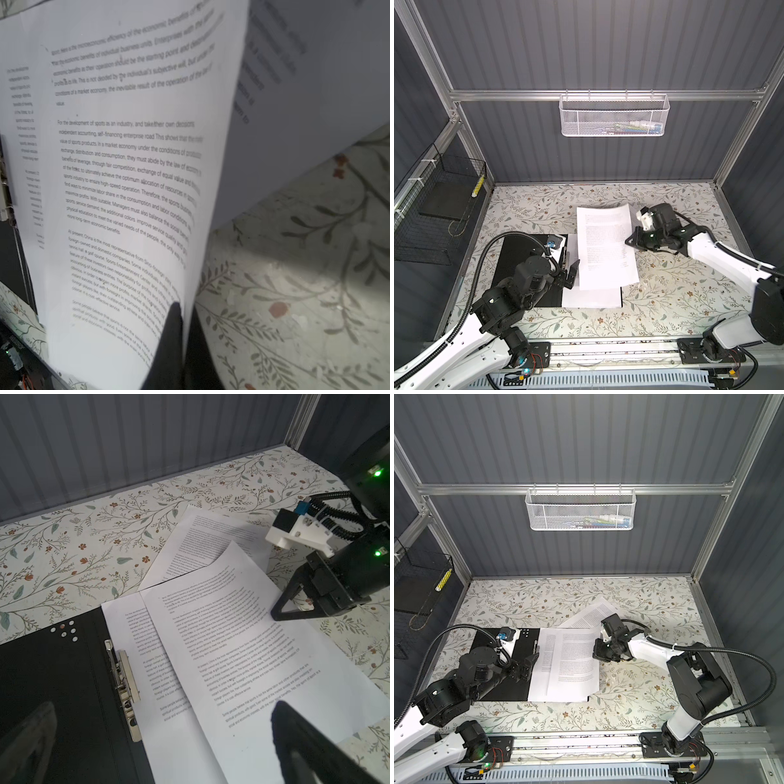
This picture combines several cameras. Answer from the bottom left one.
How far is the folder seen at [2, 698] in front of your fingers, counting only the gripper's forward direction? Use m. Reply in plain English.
The folder seen at [2, 698] lies ahead of the gripper tips, along the gripper axis, by 0.151 m.
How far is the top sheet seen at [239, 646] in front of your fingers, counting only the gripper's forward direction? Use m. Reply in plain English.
The top sheet seen at [239, 646] lies ahead of the gripper tips, along the gripper axis, by 0.205 m.
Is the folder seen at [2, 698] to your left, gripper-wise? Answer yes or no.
yes
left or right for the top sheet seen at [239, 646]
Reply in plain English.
In the photo, the top sheet seen at [239, 646] is found to the right of the gripper.
